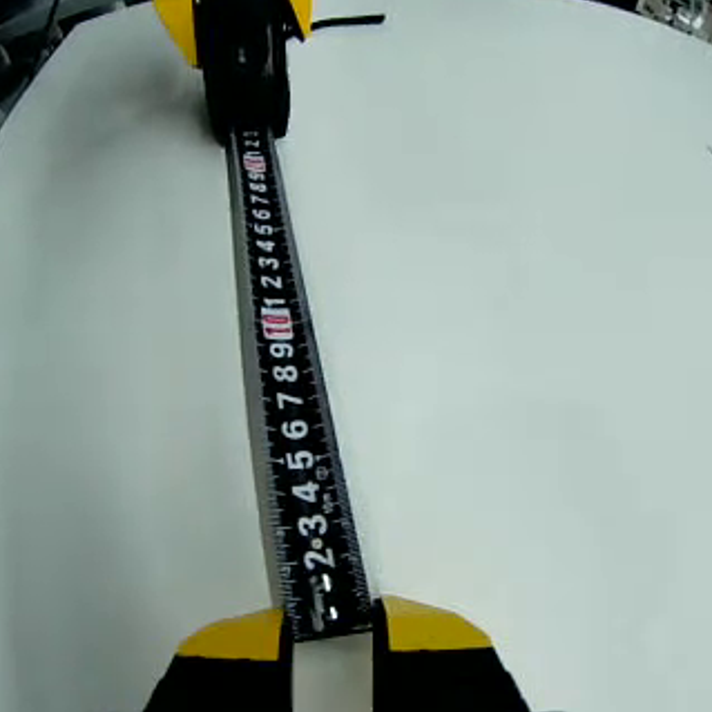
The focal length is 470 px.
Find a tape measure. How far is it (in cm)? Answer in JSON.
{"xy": [309, 518], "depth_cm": 12.8}
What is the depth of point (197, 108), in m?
0.253
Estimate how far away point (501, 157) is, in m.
0.229
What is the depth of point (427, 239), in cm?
19.5
